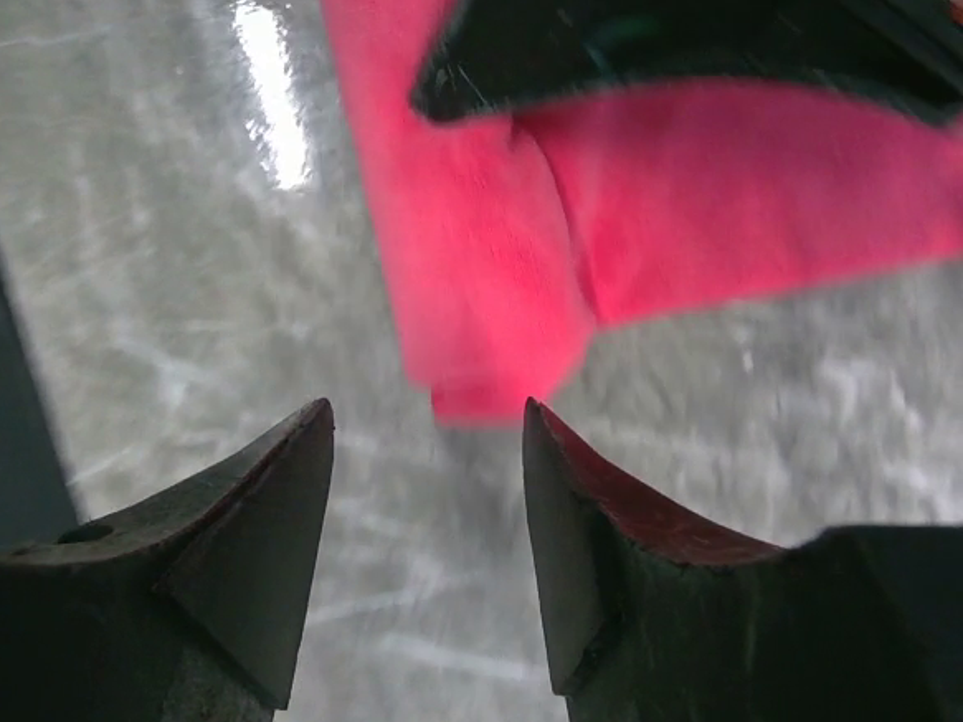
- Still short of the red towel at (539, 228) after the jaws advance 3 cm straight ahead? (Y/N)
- Y.
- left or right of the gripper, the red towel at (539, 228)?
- From what I can see, right.
